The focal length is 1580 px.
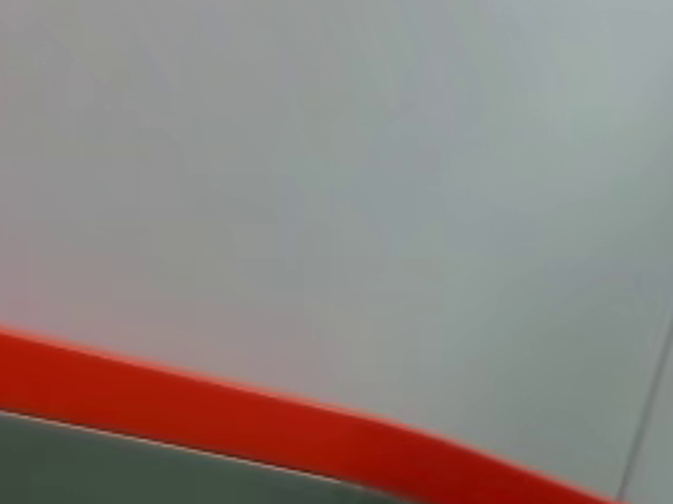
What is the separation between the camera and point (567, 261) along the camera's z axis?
0.644 meters

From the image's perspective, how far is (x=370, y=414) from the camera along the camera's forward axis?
58.3 centimetres

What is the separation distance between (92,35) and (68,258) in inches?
2.64

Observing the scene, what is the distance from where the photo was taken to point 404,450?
21.52 inches

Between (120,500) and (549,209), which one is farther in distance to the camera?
(549,209)

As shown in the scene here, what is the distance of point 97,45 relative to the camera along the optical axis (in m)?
0.483

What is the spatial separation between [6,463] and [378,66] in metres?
0.191

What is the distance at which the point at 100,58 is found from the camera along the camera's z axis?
0.484m

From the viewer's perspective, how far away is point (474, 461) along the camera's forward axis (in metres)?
0.537

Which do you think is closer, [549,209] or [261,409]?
[261,409]

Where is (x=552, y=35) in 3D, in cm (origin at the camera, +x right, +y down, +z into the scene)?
(8.3, -8.3, 61.3)

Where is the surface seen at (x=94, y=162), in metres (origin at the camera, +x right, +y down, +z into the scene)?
(-0.073, -0.027, 0.489)

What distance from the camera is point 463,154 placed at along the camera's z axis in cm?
59.2

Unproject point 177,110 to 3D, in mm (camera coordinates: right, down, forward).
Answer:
(-49, -44, 506)

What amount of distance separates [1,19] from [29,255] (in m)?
0.069

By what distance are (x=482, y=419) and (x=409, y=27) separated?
16.2 centimetres

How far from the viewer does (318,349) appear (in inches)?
22.14

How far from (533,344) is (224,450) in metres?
0.174

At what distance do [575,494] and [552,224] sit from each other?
15.3cm

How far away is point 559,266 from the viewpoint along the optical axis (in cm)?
64.2
